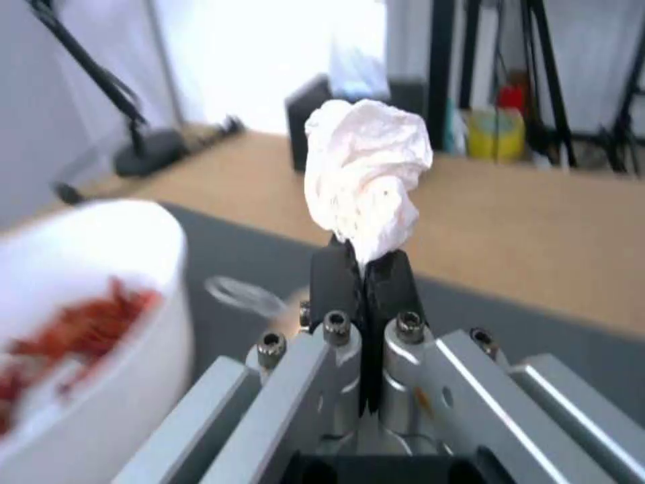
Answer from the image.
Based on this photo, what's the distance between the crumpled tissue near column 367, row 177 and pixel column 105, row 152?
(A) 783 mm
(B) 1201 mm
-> (B)
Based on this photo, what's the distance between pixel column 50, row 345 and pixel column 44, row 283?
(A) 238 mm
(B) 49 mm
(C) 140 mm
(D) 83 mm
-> (B)
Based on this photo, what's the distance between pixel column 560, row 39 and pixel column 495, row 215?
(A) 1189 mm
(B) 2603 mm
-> (B)
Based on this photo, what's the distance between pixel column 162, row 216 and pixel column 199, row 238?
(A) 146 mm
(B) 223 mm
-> (A)
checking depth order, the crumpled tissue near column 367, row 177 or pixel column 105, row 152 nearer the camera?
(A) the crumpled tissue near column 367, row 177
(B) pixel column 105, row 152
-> (A)
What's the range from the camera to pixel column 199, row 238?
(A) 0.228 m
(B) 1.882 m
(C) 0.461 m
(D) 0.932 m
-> (C)
